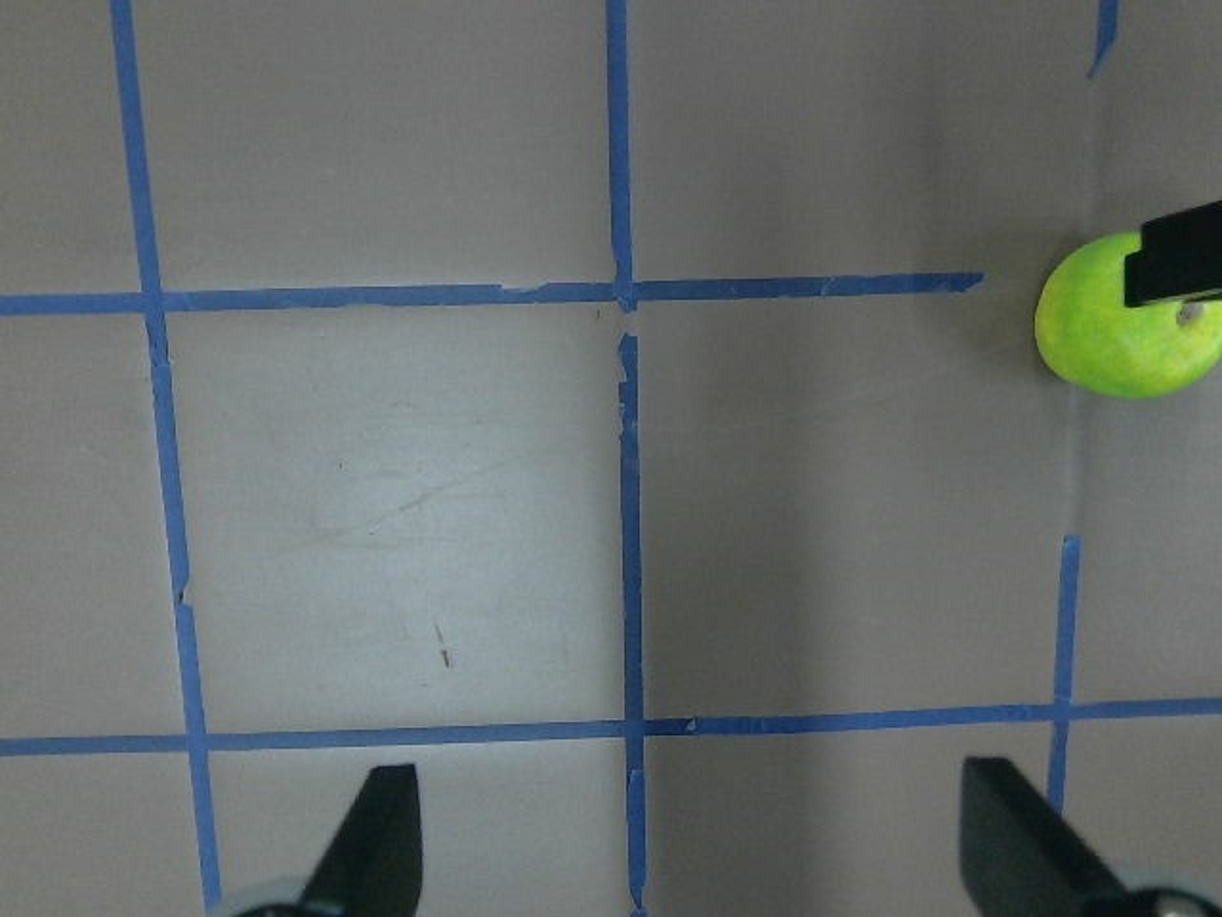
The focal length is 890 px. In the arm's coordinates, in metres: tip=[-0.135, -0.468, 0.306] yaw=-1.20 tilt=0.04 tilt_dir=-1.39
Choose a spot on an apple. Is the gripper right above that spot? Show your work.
Apple: at (1148, 352)
Spot straight below the gripper: (623, 500)
Error right in the image ≈ 0.238 m
Error up in the image ≈ 0.071 m
Image right, in the arm's axes = (cos(yaw), sin(yaw)) = (cos(-1.20), sin(-1.20)) = (0.362, -0.932)
Image up, in the arm's axes = (-sin(yaw), cos(yaw)) = (0.932, 0.362)
Move = error right * image right + error up * image up = 0.238 * (0.362, -0.932) + 0.071 * (0.932, 0.362) = (0.152, -0.196) m
New position = tip + move = (-0.135, -0.468) + (0.152, -0.196) = (0.017, -0.664) m
Distance to move = sqrt(0.152^2 + (-0.196)^2) = 0.248 m
Lined up (within 0.02 m)? 0.248 >= 0.02, so no
